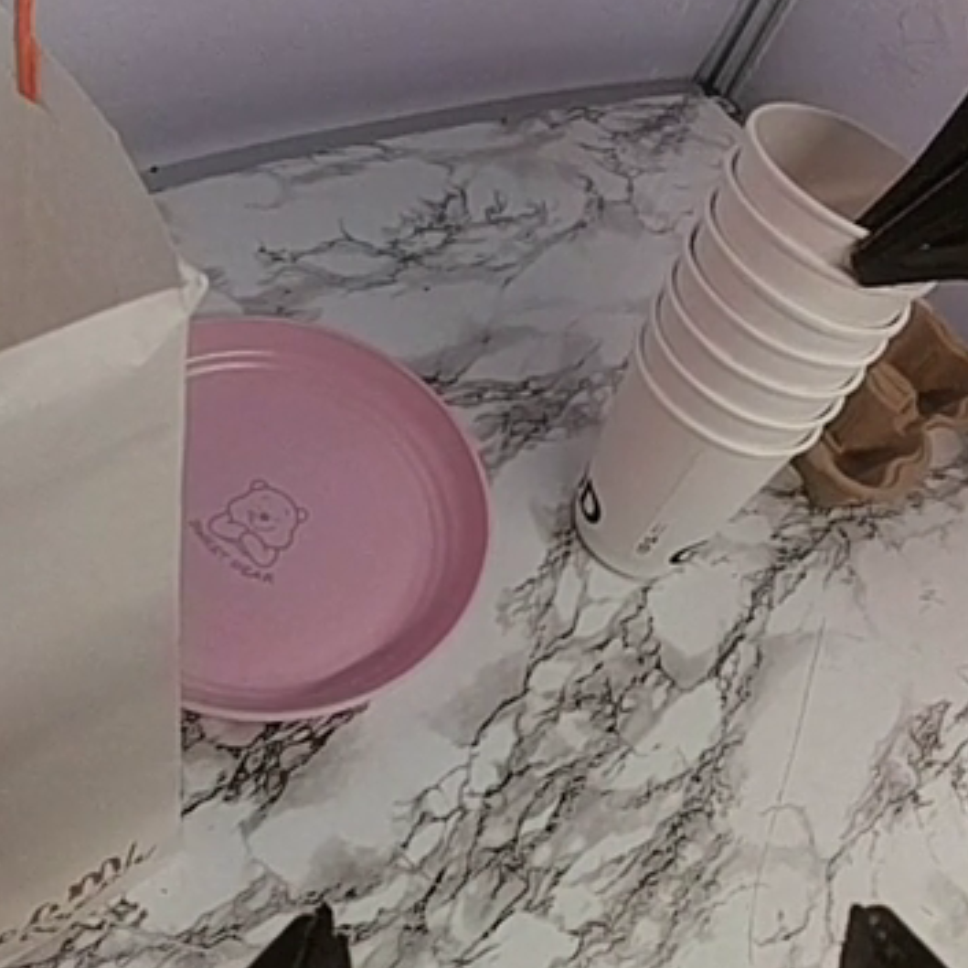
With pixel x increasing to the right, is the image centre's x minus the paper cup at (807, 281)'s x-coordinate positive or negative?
negative
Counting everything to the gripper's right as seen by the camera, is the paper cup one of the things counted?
yes
